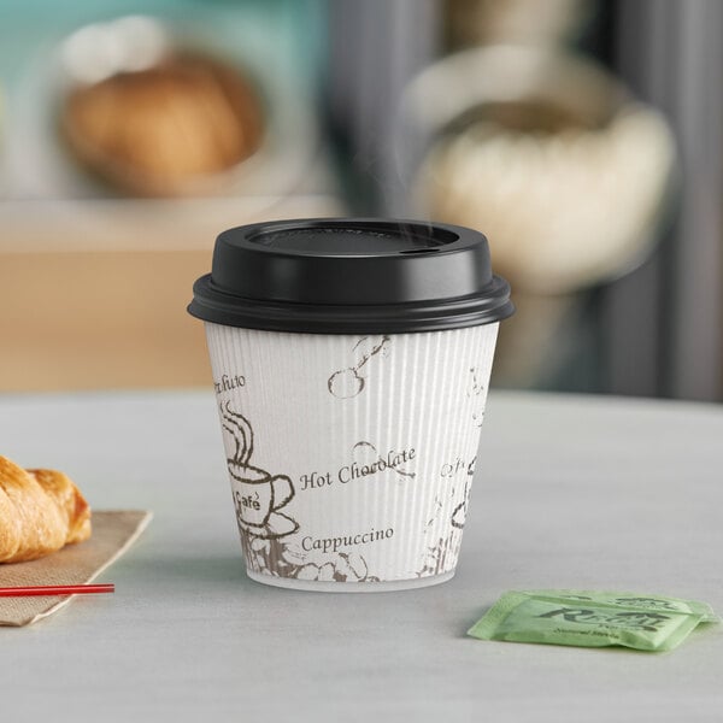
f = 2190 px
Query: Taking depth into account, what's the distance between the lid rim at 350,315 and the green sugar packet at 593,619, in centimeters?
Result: 10.5 cm
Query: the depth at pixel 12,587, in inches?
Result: 24.3 in
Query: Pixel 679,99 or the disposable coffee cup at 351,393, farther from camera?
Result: pixel 679,99
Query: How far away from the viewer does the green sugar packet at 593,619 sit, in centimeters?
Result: 58.9 cm
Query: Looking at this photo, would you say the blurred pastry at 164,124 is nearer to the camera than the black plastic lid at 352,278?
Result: no
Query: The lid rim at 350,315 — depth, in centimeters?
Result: 59.9 cm
